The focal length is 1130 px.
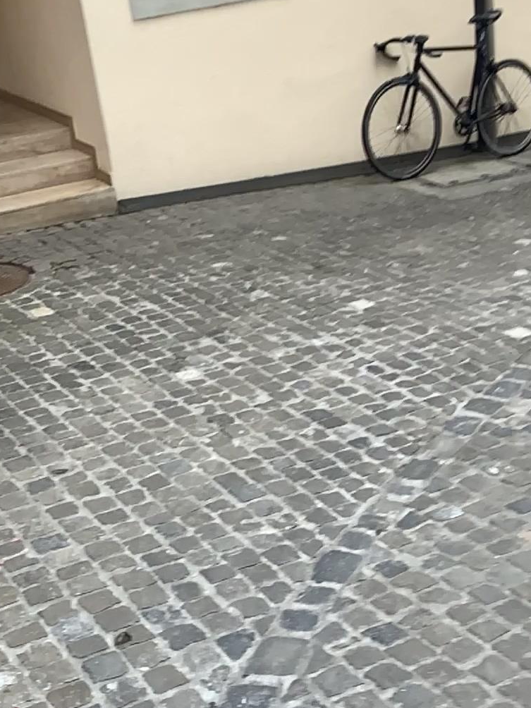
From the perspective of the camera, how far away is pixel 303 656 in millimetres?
2652

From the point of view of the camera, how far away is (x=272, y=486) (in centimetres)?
351

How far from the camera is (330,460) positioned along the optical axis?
12.0ft

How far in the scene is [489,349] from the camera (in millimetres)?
4526

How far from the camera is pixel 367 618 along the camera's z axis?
2.78m

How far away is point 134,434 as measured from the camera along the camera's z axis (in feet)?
13.0

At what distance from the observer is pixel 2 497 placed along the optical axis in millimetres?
3565

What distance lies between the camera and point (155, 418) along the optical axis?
407cm

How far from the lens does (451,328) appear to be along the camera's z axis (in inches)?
189
